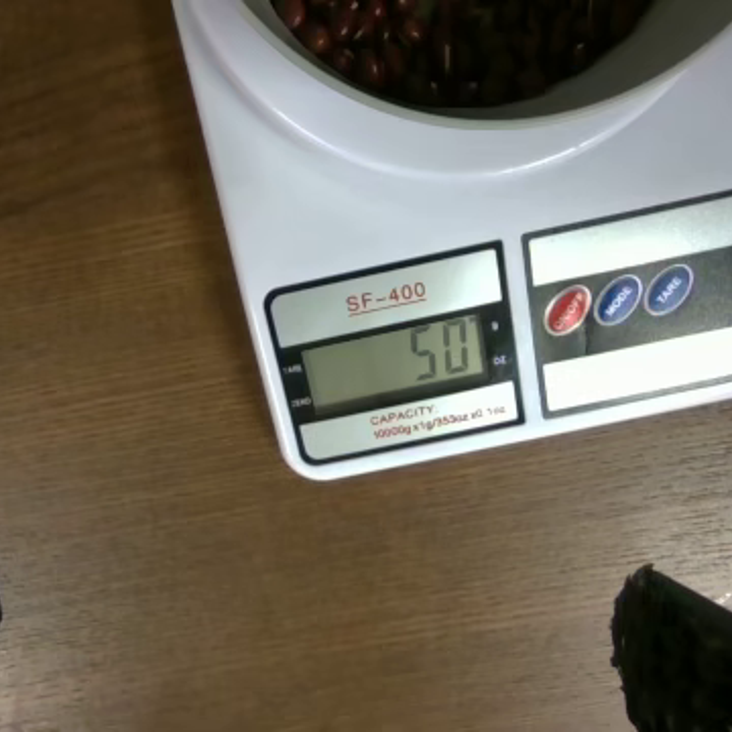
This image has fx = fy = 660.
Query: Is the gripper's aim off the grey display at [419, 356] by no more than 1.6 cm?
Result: no
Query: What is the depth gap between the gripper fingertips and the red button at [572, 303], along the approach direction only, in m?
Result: 0.107 m.
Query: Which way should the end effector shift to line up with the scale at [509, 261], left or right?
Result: Right, judging by the image.
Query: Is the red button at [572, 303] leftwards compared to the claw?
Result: no
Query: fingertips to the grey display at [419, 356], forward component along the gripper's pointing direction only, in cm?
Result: Still 10.4 cm.
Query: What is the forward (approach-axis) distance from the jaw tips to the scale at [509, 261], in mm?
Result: About 108 mm.
